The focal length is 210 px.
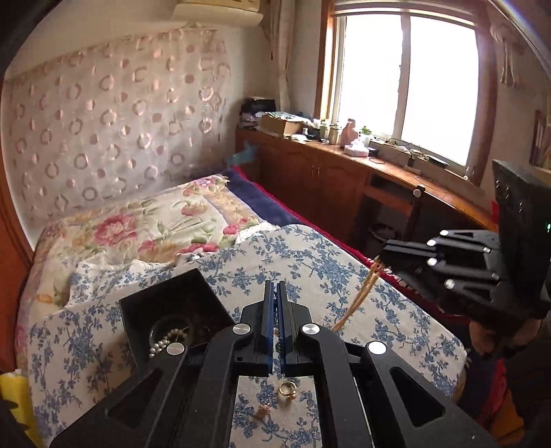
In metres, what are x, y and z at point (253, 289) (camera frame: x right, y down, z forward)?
(-0.035, 0.090, 0.336)

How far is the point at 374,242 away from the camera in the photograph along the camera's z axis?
1.505 meters

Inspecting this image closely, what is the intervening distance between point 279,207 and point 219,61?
1693 millimetres

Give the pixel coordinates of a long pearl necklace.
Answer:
(358, 300)

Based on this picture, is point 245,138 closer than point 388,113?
No

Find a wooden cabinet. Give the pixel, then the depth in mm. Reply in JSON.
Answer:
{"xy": [327, 172], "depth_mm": 1418}

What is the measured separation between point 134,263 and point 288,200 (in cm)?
139.0

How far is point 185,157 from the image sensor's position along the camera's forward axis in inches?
73.14

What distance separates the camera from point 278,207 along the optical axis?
1.129 metres

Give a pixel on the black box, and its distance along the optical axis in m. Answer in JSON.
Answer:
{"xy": [179, 296], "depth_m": 0.275}

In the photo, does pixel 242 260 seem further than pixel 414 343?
Yes

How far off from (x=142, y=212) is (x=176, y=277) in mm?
988

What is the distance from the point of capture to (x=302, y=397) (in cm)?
19.8

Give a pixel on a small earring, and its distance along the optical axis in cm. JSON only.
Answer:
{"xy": [263, 410], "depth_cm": 18.1}

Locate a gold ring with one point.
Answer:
[288, 389]

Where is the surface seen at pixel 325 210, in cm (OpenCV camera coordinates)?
(37.7, -18.2, 156.0)

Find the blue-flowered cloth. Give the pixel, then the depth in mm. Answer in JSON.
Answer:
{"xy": [310, 262], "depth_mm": 397}

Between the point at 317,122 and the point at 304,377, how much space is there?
191.7cm

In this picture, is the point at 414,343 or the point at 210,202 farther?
the point at 210,202

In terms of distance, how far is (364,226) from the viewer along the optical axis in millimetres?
1521

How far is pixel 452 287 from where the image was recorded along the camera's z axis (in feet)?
0.350

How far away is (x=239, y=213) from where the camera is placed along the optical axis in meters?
1.073

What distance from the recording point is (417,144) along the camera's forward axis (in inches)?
48.57
